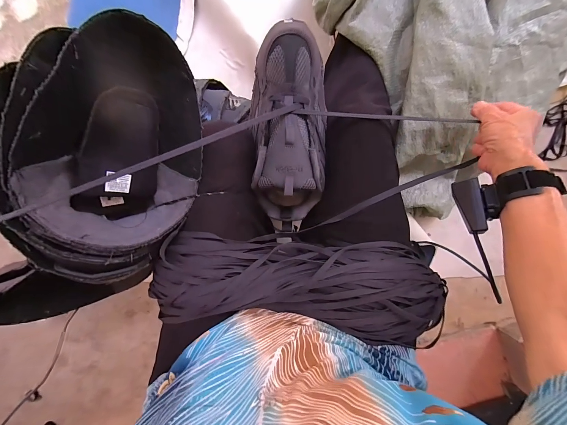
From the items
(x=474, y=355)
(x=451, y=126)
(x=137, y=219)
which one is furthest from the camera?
(x=474, y=355)

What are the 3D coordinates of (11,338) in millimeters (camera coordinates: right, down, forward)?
(-770, 356, 725)

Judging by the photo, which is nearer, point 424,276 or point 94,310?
point 424,276

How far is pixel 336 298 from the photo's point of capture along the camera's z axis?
1.008 feet

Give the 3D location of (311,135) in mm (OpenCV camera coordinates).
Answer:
(36, -99, 330)

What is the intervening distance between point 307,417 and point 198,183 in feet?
0.881

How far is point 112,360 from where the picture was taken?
2.466 feet

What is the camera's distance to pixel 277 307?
0.318 metres

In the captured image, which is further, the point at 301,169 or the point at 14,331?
the point at 14,331

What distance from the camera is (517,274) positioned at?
0.263 metres

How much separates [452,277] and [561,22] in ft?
1.968

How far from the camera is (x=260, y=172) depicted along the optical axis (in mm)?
333

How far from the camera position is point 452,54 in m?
0.428

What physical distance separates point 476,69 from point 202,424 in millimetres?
609

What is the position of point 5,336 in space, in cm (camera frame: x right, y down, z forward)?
(-78.2, 34.8, 72.1)

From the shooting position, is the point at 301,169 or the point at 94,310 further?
the point at 94,310

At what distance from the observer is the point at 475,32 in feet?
1.375

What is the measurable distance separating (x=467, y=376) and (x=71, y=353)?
1.094 meters

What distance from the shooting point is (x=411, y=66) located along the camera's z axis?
1.489ft

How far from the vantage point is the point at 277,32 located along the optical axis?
0.306 meters

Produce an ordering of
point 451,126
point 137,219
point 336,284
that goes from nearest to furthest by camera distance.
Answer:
point 336,284 → point 137,219 → point 451,126

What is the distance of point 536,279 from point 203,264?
34.3 centimetres

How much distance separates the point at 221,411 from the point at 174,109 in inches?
12.40
